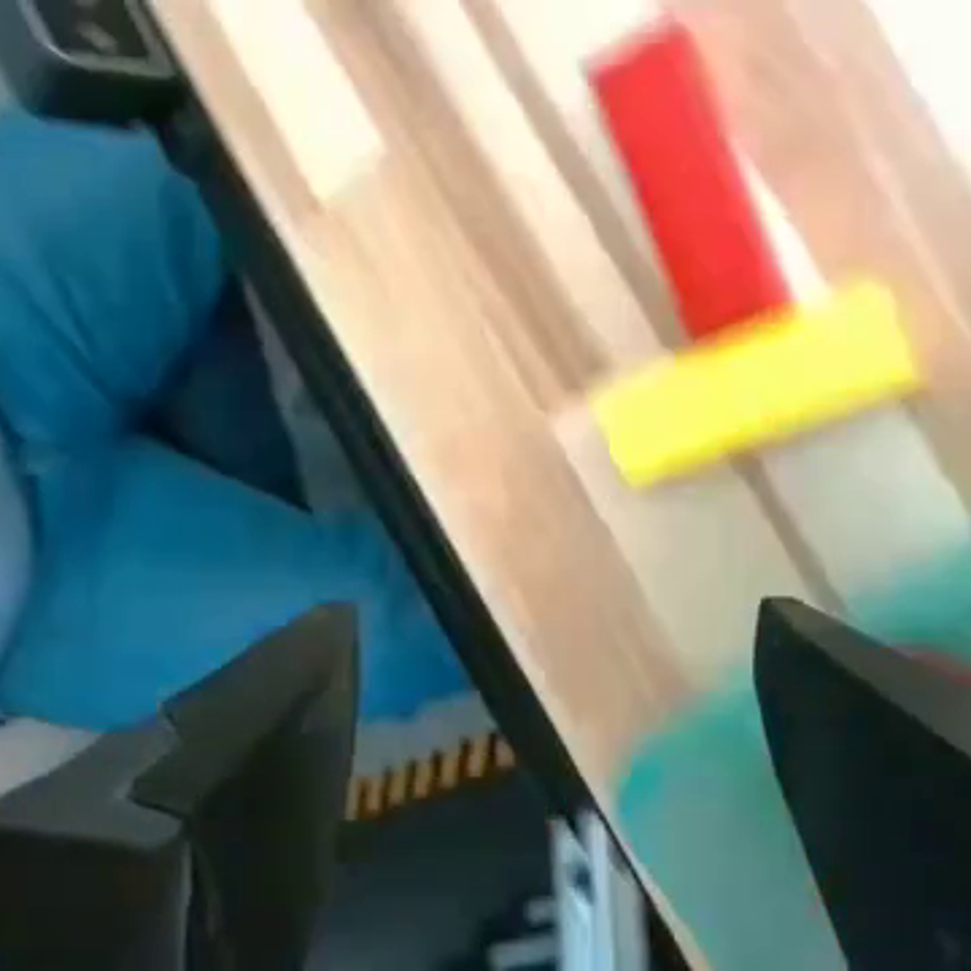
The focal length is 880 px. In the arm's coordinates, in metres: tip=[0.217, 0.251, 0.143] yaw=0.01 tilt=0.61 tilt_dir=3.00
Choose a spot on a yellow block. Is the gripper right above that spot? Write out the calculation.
Yellow block: pixel (791, 373)
Going straight down, the gripper lands at: (830, 439)
Offset right in the picture ≈ -0.008 m
Offset up in the picture ≈ 0.018 m
Picture right, in the arm's axes = (cos(yaw), sin(yaw)) = (cos(0.01), sin(0.01)) = (1.000, 0.010)
Picture up, in the arm's axes = (-sin(yaw), cos(yaw)) = (-0.010, 1.000)
Move = offset right × picture right + offset up × picture up = -0.008 × (1.000, 0.010) + 0.018 × (-0.010, 1.000) = (-0.008, 0.018) m
New position = tip + move = (0.217, 0.251) + (-0.008, 0.018) = (0.209, 0.269) m
Length of the move = √((-0.008)² + 0.018²) = 0.01970 m
Lined up (within 0.02 m)? 0.01970 < 0.02, so yes
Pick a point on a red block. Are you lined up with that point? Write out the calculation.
Red block: pixel (654, 90)
Going straight down, the gripper lands at: (830, 439)
Offset right in the picture ≈ -0.047 m
Offset up in the picture ≈ 0.084 m
Picture right, in the arm's axes = (cos(yaw), sin(yaw)) = (cos(0.01), sin(0.01)) = (1.000, 0.010)
Picture up, in the arm's axes = (-sin(yaw), cos(yaw)) = (-0.010, 1.000)
Move = offset right × picture right + offset up × picture up = -0.047 × (1.000, 0.010) + 0.084 × (-0.010, 1.000) = (-0.048, 0.084) m
New position = tip + move = (0.217, 0.251) + (-0.048, 0.084) = (0.169, 0.335) m
Length of the move = √((-0.048)² + 0.084²) = 0.097 m
Lined up (within 0.02 m)? 0.097 ≥ 0.02, so no
